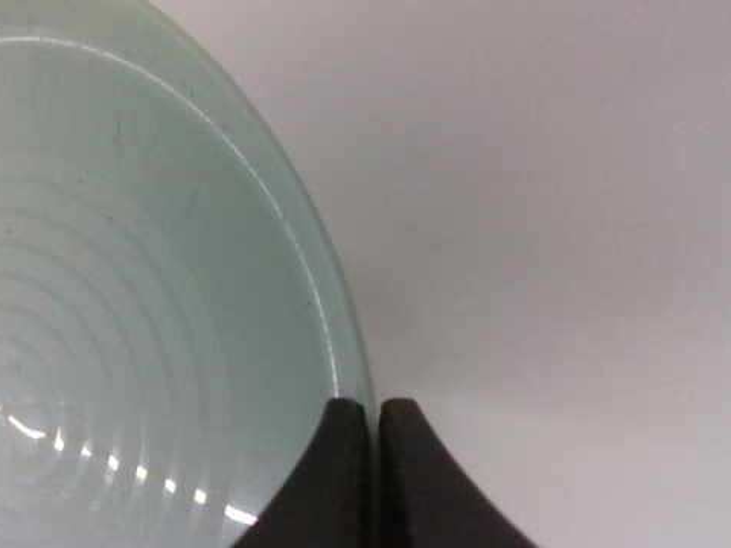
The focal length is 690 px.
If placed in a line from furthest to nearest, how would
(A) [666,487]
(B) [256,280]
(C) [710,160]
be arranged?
(C) [710,160], (A) [666,487], (B) [256,280]

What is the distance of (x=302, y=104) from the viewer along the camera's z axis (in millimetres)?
297

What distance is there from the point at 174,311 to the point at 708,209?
0.687ft

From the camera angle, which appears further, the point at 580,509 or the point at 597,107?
the point at 597,107

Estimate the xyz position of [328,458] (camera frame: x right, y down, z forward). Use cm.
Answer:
(-0.5, 2.5, 9.4)

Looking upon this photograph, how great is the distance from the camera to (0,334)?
14.5cm

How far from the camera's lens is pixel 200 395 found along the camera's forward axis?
13.8 cm

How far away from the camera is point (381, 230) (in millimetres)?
284

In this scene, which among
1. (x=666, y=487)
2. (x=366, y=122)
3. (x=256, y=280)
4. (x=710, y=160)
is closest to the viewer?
(x=256, y=280)

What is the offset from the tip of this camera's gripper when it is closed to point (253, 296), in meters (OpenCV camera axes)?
(-0.023, -0.027, 0.016)

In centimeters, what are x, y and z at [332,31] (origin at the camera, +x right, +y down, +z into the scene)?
(-1.4, -10.6, 30.2)

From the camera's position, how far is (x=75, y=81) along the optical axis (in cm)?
14.0

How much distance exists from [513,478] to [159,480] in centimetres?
15.4

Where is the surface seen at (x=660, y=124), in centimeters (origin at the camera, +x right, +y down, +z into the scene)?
(11.3, -5.8, 27.1)

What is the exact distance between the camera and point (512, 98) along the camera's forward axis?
0.283 metres

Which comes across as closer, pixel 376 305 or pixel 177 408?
pixel 177 408

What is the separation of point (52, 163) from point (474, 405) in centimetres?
17.7

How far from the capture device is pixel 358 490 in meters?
0.086

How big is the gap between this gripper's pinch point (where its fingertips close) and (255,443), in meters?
0.029

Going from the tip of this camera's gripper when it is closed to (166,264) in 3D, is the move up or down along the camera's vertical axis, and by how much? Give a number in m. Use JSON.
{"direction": "up", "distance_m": 0.033}

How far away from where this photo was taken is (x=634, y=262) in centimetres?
26.4

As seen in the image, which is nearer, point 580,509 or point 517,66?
point 580,509

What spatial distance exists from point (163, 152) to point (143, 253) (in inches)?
0.81

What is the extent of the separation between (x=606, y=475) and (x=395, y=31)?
19.5 cm

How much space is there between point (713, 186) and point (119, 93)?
218 mm

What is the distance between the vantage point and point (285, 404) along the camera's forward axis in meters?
0.135

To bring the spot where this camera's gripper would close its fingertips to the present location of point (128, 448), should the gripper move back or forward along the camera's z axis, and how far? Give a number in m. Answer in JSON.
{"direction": "forward", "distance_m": 0.022}
